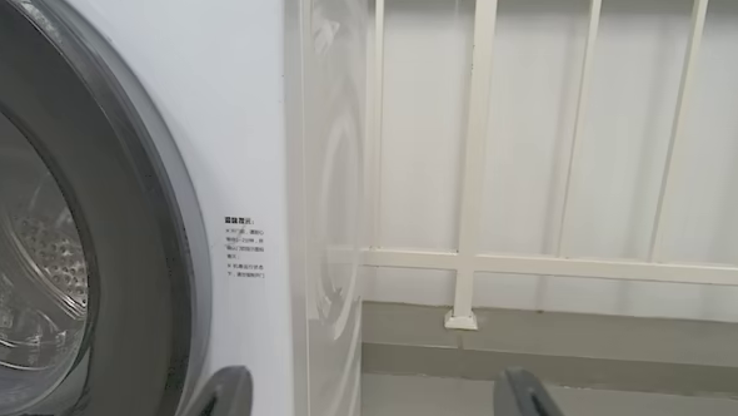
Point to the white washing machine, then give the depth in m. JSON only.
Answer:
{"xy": [254, 85], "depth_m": 0.435}

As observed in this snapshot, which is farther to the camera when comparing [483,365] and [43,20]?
[483,365]

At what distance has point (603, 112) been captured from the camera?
1315 millimetres

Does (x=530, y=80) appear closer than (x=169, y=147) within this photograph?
No

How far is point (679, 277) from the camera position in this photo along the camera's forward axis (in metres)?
1.269

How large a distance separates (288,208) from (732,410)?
3.536 feet

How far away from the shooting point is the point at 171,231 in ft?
1.372

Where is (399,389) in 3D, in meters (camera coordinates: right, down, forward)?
(0.058, 0.352, 1.177)

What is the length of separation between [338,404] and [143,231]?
35.5 centimetres

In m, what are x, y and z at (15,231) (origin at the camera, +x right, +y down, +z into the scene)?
(-0.307, 0.019, 0.525)

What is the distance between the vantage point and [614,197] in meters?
1.347

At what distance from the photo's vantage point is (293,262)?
470mm

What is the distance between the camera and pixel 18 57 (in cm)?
40.7

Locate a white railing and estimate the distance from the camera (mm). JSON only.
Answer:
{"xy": [679, 273], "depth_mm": 1266}

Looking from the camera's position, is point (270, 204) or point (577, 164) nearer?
point (270, 204)

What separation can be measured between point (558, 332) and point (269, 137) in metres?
1.062

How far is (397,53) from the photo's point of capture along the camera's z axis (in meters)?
1.292

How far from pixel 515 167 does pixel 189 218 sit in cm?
101.4

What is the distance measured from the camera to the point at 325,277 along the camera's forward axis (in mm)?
592
